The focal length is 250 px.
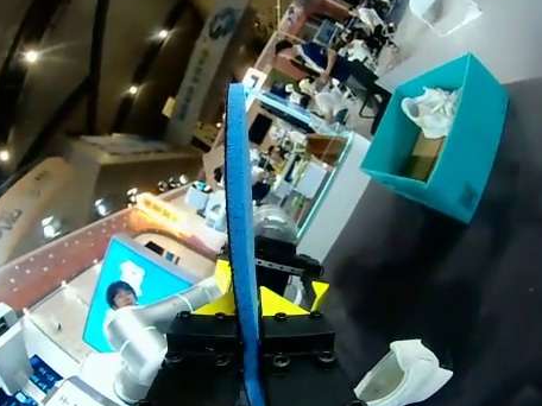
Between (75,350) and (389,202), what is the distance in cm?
310.6

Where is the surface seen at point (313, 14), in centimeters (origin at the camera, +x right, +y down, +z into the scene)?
(120.8, -486.1, 509.3)

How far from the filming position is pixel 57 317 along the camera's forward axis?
191.5cm

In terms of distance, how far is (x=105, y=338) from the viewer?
143.9 centimetres

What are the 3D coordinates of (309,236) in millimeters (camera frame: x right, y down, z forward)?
(227, 198, 1449)

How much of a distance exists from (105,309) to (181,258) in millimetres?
3120

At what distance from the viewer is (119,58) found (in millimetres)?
4181

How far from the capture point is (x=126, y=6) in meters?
3.335

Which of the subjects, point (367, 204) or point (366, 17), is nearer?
point (367, 204)

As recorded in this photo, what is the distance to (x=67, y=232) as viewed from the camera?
3.128 metres

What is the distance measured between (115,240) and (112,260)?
5.99 inches

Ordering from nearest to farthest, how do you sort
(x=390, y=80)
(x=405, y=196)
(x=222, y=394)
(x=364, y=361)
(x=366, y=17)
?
(x=222, y=394), (x=364, y=361), (x=405, y=196), (x=390, y=80), (x=366, y=17)

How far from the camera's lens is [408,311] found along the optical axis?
1.373ft

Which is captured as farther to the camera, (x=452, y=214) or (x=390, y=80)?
(x=390, y=80)

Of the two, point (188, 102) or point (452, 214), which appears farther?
point (188, 102)

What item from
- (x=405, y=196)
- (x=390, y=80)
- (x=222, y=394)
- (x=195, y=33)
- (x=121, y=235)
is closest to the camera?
(x=222, y=394)

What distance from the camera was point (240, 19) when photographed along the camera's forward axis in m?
5.119

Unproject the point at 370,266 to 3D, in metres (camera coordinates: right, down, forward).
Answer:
(0.282, 0.179, 0.653)

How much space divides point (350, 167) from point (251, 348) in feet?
4.616

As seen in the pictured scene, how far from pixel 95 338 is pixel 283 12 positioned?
7422 mm

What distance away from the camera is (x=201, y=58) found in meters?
5.720

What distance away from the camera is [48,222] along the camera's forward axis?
113.43 inches

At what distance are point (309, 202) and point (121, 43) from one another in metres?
5.498
